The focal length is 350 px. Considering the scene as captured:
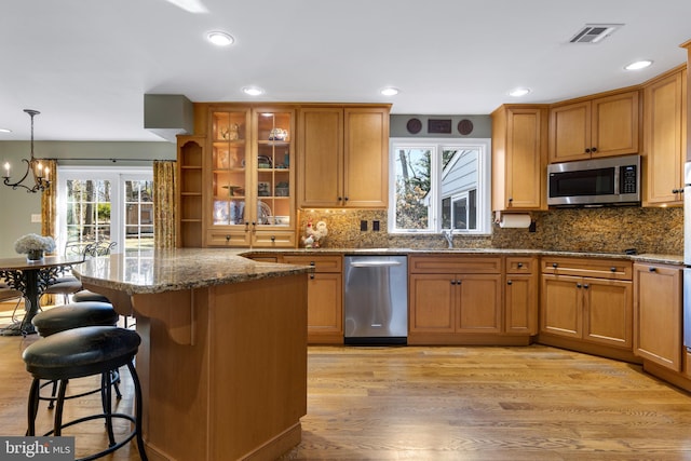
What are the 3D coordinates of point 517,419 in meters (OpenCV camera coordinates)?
(1.05, 1.15, 2.14)

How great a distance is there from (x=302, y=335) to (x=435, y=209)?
2.74 meters

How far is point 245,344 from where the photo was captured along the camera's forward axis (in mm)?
1605

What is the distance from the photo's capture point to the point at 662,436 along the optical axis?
197 cm

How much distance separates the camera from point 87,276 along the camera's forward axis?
1.49 meters

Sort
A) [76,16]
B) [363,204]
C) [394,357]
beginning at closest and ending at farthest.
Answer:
[76,16] < [394,357] < [363,204]

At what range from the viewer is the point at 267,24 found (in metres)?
2.29

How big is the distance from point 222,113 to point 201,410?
3.15 meters

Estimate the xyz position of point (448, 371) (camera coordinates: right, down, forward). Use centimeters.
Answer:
(84, 115, 286)

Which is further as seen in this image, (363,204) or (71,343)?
(363,204)

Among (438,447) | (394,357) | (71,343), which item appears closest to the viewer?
(71,343)

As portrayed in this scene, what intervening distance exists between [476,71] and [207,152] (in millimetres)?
2750

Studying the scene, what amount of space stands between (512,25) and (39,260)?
16.2 ft

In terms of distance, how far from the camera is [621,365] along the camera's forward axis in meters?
3.02

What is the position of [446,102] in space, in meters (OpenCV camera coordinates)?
(1.06, -1.35, 3.69)

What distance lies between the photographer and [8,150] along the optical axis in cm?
528

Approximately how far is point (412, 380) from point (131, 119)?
433cm

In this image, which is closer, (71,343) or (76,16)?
(71,343)

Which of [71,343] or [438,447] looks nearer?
[71,343]

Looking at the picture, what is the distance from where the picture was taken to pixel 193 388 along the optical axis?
151 centimetres

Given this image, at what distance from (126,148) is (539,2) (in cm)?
554

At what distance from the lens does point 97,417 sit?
1731 mm

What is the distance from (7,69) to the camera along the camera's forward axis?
116 inches
